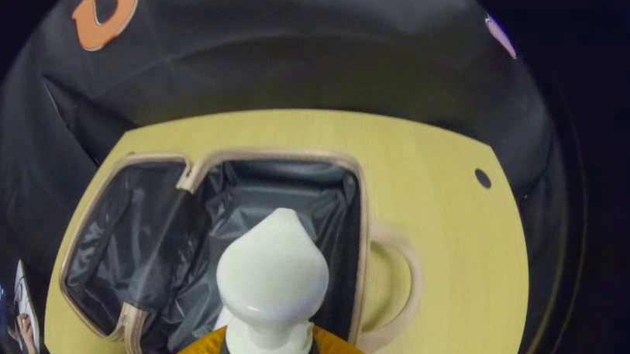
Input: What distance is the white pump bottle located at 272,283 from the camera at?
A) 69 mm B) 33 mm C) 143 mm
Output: A) 69 mm
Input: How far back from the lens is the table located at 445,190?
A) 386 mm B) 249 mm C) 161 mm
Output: A) 386 mm
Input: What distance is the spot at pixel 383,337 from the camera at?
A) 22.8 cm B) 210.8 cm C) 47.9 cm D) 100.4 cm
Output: A) 22.8 cm
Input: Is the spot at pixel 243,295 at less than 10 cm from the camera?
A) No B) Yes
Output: B) Yes
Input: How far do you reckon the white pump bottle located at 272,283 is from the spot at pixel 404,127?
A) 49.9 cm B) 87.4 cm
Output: A) 49.9 cm
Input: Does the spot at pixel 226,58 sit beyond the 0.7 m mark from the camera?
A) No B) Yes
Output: A) No
